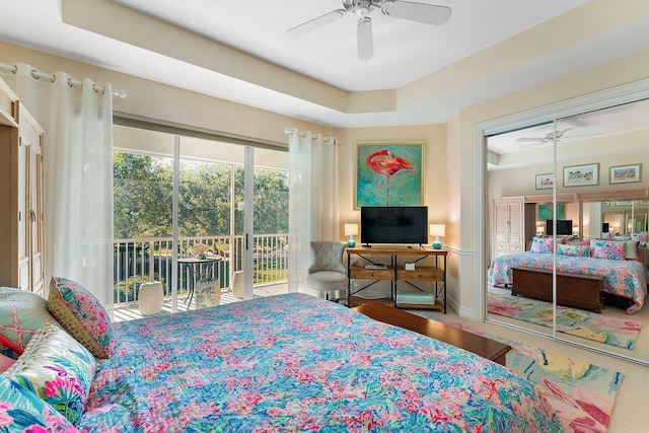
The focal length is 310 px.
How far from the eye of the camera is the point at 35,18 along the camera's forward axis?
7.17ft

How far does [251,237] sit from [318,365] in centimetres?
282

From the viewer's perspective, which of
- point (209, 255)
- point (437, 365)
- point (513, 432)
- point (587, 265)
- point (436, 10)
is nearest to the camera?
point (513, 432)

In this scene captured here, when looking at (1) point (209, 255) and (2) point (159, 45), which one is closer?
(2) point (159, 45)

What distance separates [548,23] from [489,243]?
224cm

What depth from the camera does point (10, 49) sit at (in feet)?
8.15

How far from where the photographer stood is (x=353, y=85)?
12.5ft

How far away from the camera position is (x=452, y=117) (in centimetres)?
415

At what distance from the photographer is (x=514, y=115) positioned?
3.38 m

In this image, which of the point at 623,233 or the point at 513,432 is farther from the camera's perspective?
the point at 623,233

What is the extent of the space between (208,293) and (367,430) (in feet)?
11.2

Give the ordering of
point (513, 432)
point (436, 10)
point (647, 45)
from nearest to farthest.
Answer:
point (513, 432) → point (436, 10) → point (647, 45)

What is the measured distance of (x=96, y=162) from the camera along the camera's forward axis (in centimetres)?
279

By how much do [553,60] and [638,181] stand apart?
4.18 feet

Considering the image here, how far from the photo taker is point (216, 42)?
291 centimetres

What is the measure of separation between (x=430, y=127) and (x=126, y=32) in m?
3.73

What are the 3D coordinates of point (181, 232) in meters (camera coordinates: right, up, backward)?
(-1.67, -0.19, -3.60)

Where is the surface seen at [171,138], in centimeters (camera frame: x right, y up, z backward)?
(-169, 87, -343)

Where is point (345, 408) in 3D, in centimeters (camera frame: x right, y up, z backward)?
(7, -65, -104)

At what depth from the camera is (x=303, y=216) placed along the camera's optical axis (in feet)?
14.1

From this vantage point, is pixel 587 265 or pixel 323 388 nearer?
pixel 323 388

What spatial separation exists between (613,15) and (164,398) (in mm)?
3574

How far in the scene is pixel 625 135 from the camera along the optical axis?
8.99ft
